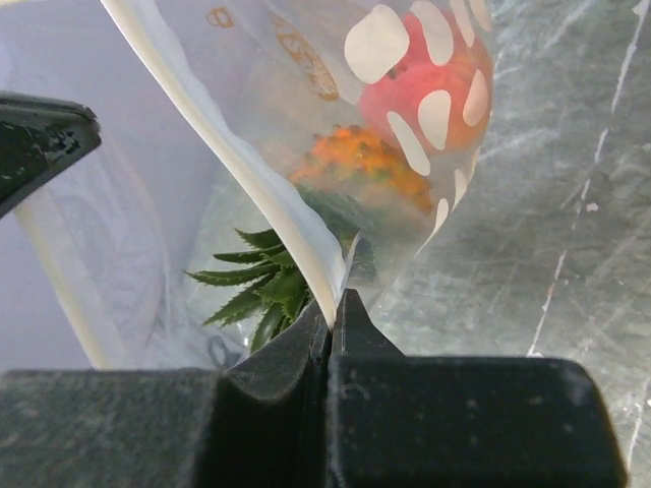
Question: Could you check which is nearer to the camera, the spot at pixel x=85, y=177 or the spot at pixel x=492, y=302?
Answer: the spot at pixel x=492, y=302

Question: Could you check which is nearer to the camera, the spot at pixel x=181, y=423 or the spot at pixel x=349, y=339?
Answer: the spot at pixel x=181, y=423

Question: Could you check which is nearer to the camera, the spot at pixel x=555, y=229 or the spot at pixel x=158, y=161?
Answer: the spot at pixel x=555, y=229

Question: What is the direct line distance between the spot at pixel x=492, y=302 and the spot at pixel x=555, y=229 (m)? Round it.
Answer: 0.08 metres

Question: How far is the spot at pixel x=349, y=339 to the spot at pixel x=158, y=161 (m)? Round it.
Answer: 0.61 metres

